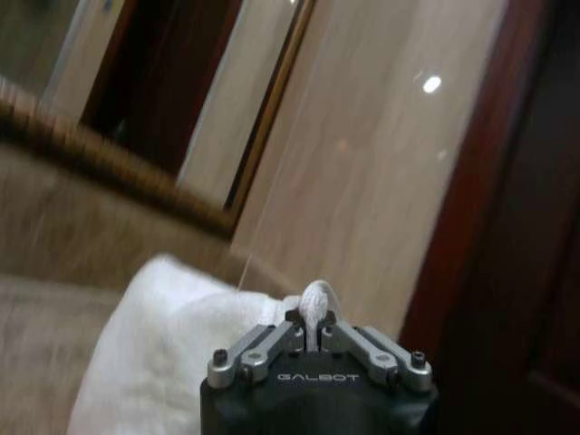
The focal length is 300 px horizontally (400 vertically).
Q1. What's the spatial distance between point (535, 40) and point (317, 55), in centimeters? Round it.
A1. ~44 centimeters

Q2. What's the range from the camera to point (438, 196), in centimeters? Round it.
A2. ~55 centimeters

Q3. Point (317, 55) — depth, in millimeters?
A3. ~761 millimeters

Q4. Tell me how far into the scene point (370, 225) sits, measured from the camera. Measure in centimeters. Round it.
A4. ~59 centimeters

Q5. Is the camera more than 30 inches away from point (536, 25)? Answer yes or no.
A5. No

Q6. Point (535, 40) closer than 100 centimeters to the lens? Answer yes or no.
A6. Yes

